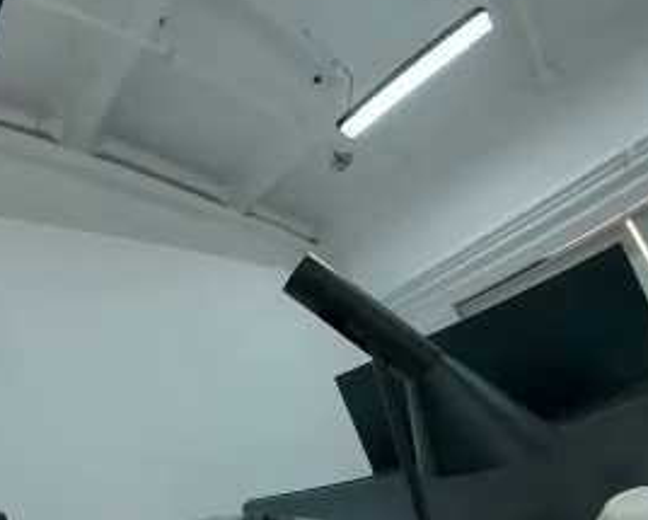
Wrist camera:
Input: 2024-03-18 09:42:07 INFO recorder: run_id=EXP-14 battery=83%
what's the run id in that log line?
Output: EXP-14
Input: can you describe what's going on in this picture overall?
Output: it's a tilted view looking up at a pale room with a beamed ceiling and a lit strip light. in front there's a dark cylinder-shaped thing on a thin support, with big flat dark panels behind it. there's a plain white wall on the left and part of a rounded white object in the bottom right corner.
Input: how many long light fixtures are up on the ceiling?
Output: just one
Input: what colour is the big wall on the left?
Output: white
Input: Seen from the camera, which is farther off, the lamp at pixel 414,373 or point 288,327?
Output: point 288,327
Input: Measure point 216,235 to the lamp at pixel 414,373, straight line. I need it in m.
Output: 2.9
